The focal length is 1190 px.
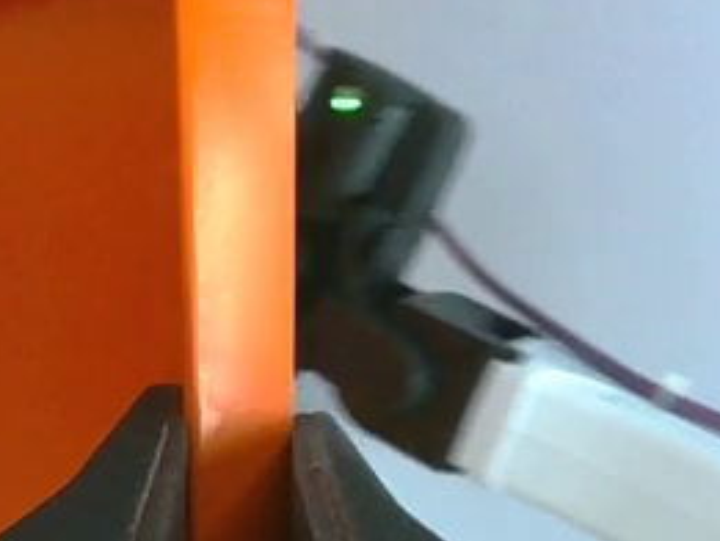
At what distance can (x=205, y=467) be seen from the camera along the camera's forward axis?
0.12m

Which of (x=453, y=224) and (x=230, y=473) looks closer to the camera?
(x=230, y=473)

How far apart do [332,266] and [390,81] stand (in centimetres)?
7.8

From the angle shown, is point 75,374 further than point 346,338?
No

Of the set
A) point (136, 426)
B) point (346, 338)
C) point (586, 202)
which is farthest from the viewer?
point (586, 202)

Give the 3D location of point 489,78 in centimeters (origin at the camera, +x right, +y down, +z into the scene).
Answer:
(6.9, -10.5, 66.6)

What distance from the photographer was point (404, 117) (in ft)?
1.60

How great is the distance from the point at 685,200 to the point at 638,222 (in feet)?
0.09

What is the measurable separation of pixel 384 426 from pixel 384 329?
0.130 ft

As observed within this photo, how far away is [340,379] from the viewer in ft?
1.57

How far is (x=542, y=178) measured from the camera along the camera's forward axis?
0.69 m

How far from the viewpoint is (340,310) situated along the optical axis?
1.571 feet

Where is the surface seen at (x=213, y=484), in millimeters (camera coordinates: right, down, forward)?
(-15, 22, 122)

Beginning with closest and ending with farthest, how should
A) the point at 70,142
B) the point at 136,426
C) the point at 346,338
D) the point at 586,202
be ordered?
the point at 136,426 < the point at 70,142 < the point at 346,338 < the point at 586,202

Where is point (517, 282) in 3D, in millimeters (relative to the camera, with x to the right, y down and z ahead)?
(91, 7, 723)

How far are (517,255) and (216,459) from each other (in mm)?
603

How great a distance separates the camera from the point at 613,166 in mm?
671

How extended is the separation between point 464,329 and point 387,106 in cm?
9.5

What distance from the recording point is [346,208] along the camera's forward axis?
1.615 feet

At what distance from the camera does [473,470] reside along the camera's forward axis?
0.47m

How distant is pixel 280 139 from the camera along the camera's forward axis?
127 millimetres
